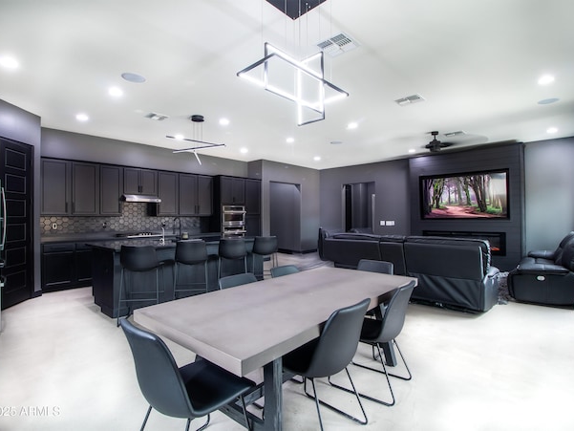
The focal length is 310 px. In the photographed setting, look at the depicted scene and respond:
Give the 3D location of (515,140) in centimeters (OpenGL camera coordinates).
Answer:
(501, 163, -668)

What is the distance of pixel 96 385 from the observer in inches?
98.2

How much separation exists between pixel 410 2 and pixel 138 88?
3.19 meters

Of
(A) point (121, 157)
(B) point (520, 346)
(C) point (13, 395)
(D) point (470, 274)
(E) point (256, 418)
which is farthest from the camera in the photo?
(A) point (121, 157)

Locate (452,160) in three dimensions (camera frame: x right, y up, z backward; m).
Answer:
(4.05, 1.36, -7.50)

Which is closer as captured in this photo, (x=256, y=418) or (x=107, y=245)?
(x=256, y=418)

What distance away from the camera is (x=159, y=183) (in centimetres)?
687

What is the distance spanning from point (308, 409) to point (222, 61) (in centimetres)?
326

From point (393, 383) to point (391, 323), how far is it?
66 cm

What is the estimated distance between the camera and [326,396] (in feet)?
7.54

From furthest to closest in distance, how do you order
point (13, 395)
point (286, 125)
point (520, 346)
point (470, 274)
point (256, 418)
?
point (286, 125)
point (470, 274)
point (520, 346)
point (13, 395)
point (256, 418)

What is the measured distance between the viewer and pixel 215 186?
25.8 feet

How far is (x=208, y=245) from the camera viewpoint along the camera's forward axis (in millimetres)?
4811

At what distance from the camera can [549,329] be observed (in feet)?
11.4

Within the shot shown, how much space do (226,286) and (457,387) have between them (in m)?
1.96

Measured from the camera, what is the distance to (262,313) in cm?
179

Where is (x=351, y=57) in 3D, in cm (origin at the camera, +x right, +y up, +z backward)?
(67, 161, -316)

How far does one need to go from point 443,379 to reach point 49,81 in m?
5.13

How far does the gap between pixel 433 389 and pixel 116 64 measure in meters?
4.22

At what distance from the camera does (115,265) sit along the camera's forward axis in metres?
4.00

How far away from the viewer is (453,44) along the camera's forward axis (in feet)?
9.47

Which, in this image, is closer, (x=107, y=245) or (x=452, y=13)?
(x=452, y=13)

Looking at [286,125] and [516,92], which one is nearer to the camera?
[516,92]
